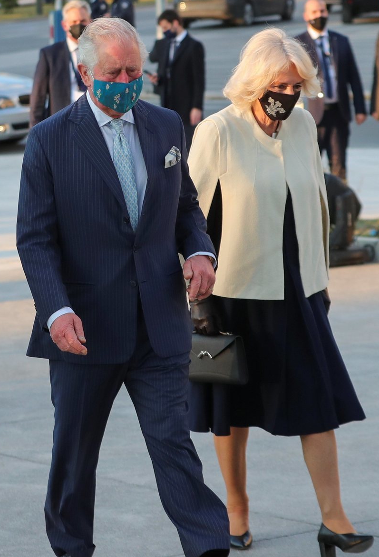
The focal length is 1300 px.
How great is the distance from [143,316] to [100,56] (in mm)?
812

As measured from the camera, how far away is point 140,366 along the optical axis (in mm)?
4110

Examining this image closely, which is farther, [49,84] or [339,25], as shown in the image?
[339,25]

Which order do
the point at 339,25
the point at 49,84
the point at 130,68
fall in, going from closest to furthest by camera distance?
the point at 130,68 < the point at 49,84 < the point at 339,25

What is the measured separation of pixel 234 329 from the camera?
15.1 ft

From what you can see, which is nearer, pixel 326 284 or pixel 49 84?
pixel 326 284

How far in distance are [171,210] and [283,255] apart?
0.58 metres

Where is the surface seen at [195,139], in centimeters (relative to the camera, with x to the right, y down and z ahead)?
(2, -50, 461)

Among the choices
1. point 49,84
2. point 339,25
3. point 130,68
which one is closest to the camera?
point 130,68

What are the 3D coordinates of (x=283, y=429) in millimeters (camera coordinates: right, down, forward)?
(326, 524, 4487)

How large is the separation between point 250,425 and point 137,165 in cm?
108

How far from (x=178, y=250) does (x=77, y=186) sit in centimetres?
44

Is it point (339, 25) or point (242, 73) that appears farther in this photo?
point (339, 25)

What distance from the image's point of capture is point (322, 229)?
4.65 metres

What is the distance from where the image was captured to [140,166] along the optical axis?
13.4ft

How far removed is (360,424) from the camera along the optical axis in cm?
618

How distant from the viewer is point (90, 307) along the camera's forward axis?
13.3 ft

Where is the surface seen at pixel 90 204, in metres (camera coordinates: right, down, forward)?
(-0.31, -0.23, 3.98)

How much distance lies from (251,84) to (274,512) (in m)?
1.66

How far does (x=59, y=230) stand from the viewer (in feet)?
13.3

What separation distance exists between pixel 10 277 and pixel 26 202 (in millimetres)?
5867

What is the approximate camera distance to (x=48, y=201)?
3967mm

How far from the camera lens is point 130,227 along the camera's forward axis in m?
4.01
